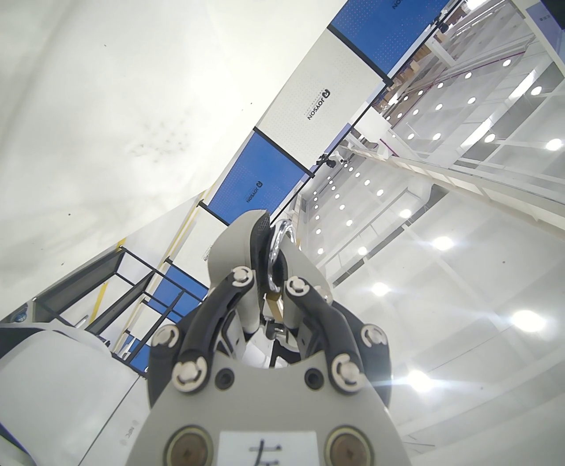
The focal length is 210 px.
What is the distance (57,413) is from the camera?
0.907 ft

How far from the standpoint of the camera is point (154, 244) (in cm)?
339.1

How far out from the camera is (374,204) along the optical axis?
10.463 meters

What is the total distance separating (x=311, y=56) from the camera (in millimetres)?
2554

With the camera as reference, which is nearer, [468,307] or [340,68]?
[340,68]

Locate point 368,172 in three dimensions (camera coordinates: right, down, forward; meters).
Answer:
(5.139, -3.359, 11.418)

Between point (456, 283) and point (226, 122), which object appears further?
point (456, 283)

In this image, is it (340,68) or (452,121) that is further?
(452,121)

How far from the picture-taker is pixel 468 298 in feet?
21.429

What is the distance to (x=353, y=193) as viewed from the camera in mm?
11518

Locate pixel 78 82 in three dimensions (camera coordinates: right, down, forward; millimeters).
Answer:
(-117, -90, 114)

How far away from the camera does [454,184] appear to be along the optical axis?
26.269 ft

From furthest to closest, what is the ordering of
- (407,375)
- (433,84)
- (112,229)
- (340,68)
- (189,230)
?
(433,84) → (407,375) → (189,230) → (340,68) → (112,229)

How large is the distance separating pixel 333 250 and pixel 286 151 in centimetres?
859.4

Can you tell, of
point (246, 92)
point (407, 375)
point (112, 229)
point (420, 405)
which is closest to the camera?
point (112, 229)

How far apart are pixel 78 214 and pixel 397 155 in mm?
12459

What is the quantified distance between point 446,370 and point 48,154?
929.2 centimetres

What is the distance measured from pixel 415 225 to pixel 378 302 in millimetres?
3726

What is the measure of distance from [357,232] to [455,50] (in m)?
10.851

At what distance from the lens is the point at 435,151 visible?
29.182ft

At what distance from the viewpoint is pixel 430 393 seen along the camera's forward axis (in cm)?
626.2

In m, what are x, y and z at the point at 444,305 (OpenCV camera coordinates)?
(5.871, 2.449, 7.007)

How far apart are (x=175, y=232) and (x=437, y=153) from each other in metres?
10.690
